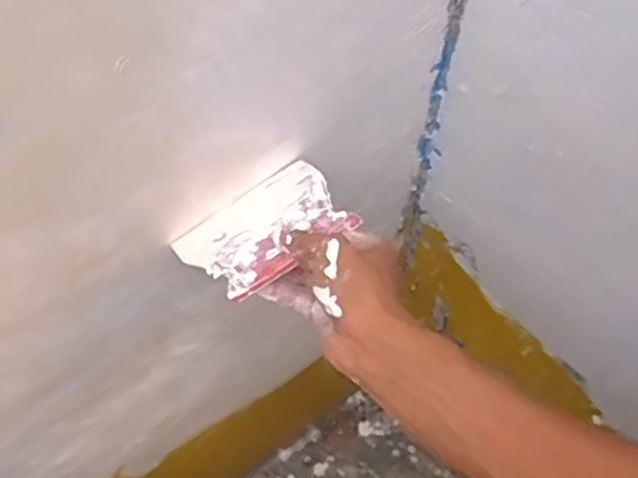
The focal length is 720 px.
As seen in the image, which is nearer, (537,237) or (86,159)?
(86,159)

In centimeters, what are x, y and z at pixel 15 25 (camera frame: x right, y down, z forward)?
(-13.7, -9.7, 31.9)

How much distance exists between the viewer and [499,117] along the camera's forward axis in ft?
2.060

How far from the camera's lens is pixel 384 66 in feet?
1.935

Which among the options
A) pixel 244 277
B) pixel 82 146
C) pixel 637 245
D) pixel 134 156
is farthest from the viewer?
pixel 637 245

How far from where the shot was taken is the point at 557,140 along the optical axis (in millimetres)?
581

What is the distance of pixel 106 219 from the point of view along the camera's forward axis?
0.482 metres

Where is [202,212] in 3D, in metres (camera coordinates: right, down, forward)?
(-0.091, -0.021, 0.556)

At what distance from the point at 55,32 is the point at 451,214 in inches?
21.91

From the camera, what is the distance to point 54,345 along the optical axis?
584mm

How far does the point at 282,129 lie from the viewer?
55.0 cm

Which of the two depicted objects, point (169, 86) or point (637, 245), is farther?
point (637, 245)

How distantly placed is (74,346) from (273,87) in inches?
11.25

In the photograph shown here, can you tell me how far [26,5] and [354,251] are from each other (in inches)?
9.36

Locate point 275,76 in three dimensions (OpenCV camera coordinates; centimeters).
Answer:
(-3.0, -11.2, 49.2)

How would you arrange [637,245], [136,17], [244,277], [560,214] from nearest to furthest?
1. [136,17]
2. [244,277]
3. [637,245]
4. [560,214]

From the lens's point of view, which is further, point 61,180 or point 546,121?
point 546,121

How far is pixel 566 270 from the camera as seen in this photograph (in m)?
0.679

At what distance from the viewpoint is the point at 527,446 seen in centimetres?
40.9

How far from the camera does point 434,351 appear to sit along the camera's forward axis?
1.392 feet

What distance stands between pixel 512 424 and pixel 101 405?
480mm

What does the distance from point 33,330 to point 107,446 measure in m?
0.344

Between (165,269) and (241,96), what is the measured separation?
0.568 ft
